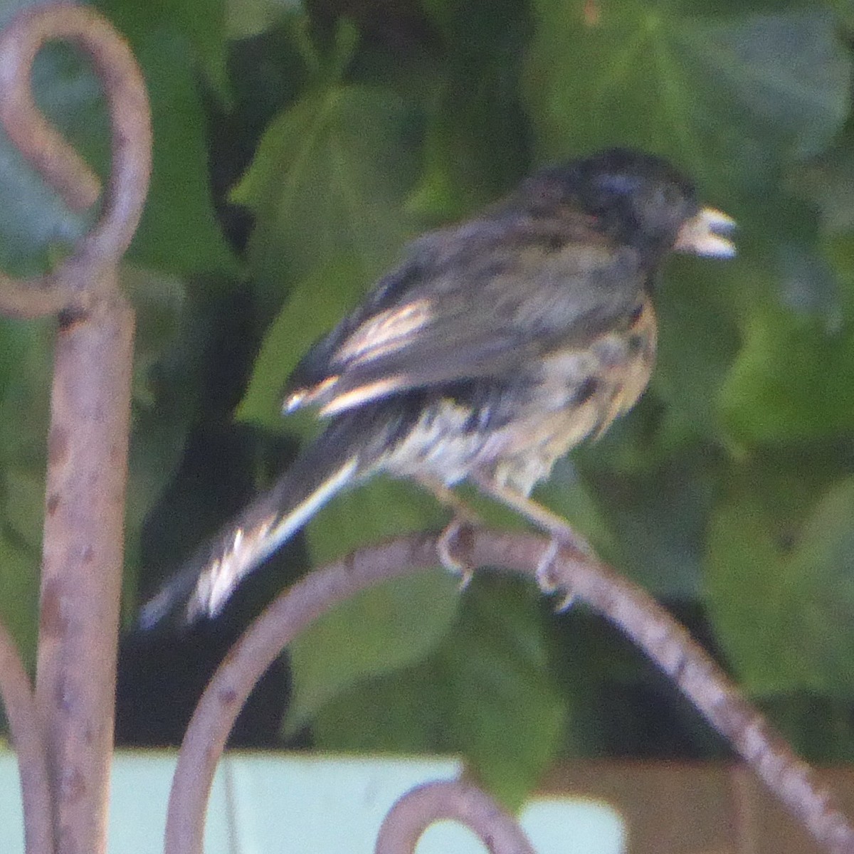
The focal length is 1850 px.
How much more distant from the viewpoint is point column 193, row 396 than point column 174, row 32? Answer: 6.5 cm
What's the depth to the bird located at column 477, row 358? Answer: 34.8 cm
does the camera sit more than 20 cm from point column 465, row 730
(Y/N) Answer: Y
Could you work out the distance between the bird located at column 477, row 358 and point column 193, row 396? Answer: 8.4 cm
